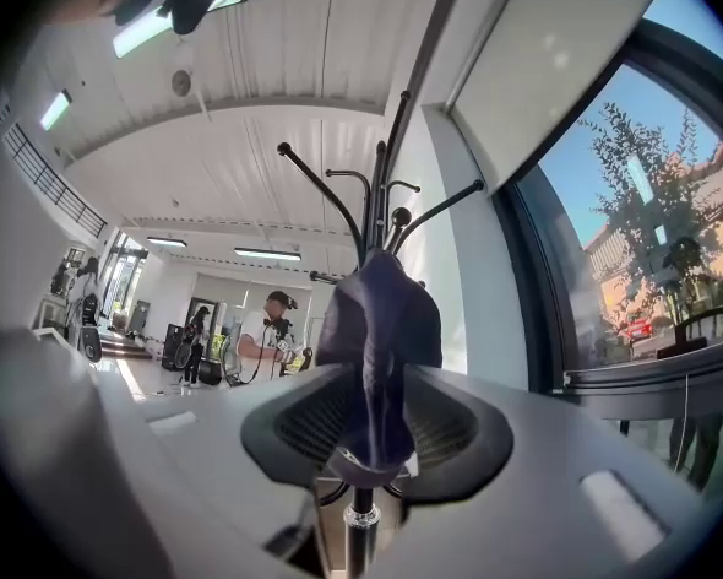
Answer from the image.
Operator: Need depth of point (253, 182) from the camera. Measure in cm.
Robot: 178.4
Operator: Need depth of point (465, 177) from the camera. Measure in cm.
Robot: 57.7
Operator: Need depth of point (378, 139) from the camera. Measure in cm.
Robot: 128.8
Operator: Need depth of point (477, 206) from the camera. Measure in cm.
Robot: 53.5
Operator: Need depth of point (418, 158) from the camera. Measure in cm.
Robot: 80.7
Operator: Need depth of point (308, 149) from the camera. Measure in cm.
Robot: 142.0
